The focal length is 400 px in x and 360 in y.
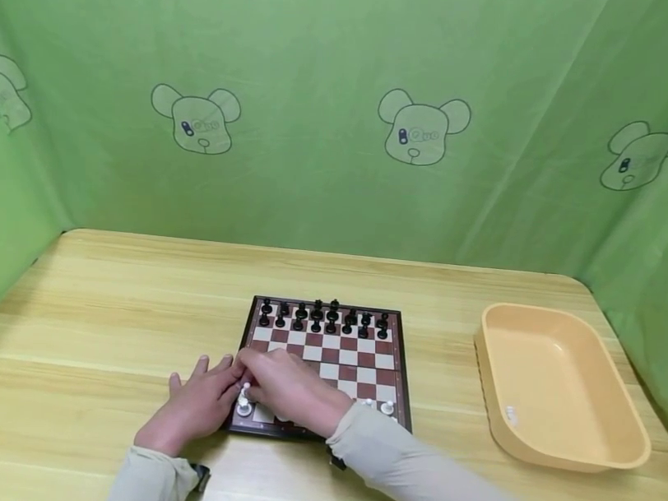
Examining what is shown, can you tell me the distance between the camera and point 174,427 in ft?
1.276

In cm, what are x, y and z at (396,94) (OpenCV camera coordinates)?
(8.2, -23.1, 55.0)

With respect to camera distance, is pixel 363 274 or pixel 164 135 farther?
pixel 363 274

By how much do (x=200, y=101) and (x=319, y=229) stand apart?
1.036 feet

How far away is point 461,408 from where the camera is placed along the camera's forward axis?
545 millimetres

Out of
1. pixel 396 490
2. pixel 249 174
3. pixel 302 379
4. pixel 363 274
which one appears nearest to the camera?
pixel 396 490

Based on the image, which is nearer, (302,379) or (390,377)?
(302,379)

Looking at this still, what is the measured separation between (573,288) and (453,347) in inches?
11.78

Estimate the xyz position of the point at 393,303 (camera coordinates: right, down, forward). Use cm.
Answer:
(10.0, 10.0, 68.6)

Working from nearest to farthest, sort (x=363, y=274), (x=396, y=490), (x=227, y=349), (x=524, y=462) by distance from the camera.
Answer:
(x=396, y=490)
(x=524, y=462)
(x=227, y=349)
(x=363, y=274)

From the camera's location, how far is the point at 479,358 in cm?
60.8

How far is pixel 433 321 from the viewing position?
0.671m

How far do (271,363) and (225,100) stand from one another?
394mm

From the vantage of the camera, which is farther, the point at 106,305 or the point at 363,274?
the point at 363,274

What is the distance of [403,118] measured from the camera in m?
0.575

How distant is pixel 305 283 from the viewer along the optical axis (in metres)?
0.699

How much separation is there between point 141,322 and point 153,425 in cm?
24.2

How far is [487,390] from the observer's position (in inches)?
22.33

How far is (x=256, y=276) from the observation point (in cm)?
69.6

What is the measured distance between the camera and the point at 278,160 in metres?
0.628

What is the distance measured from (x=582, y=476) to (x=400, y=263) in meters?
0.423

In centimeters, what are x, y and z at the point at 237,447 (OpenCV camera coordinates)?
(-11.7, 26.7, 46.6)

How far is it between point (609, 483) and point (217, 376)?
1.607 ft
